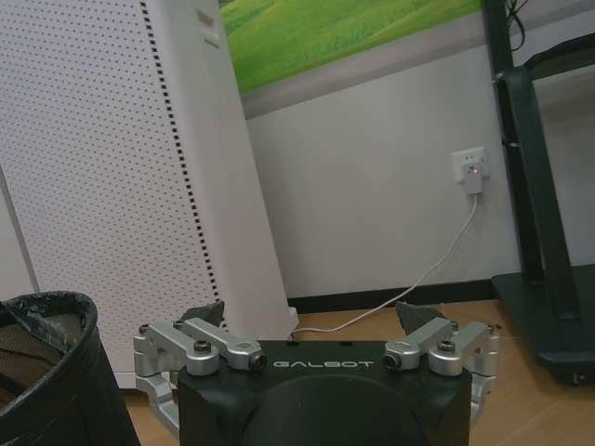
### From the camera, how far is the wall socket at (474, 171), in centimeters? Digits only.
96.6

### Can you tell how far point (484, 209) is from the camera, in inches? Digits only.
39.7

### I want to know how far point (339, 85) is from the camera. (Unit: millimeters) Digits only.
1075

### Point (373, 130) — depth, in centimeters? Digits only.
106.9

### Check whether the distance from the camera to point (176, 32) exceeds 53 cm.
Yes

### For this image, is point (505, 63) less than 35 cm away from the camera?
No

